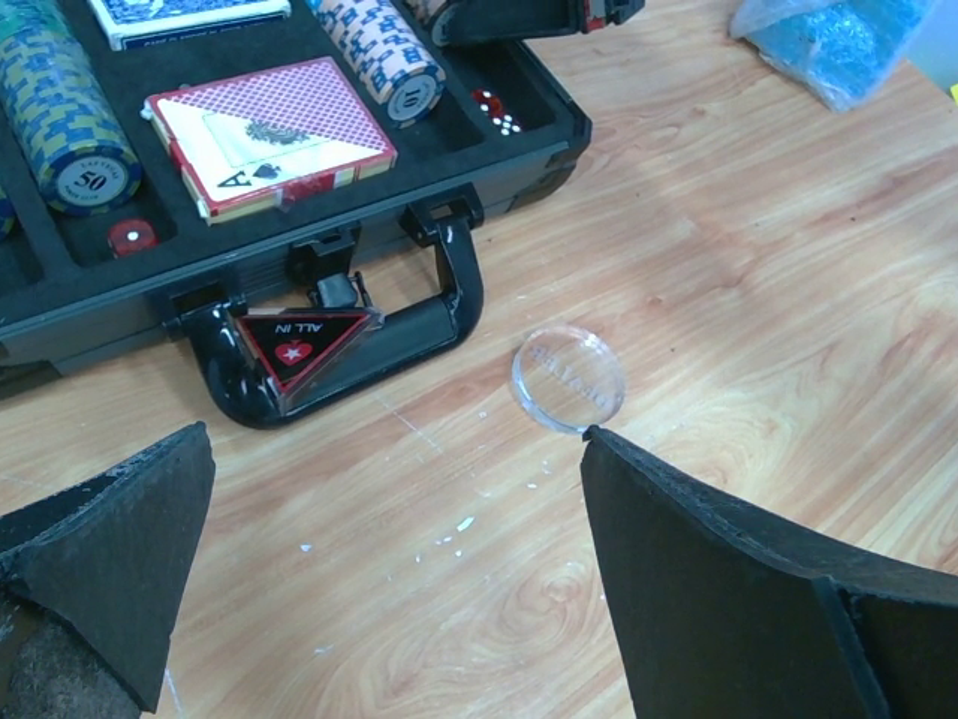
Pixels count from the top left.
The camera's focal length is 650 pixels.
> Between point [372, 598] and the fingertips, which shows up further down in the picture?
Point [372, 598].
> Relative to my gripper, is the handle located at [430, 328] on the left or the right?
Right.
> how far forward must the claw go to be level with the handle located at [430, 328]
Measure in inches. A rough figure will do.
5 inches.
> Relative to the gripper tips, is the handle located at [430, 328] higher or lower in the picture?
Higher.
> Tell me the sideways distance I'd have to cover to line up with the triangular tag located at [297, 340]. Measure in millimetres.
43 millimetres left.
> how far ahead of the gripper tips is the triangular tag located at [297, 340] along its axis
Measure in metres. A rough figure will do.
0.10 metres.
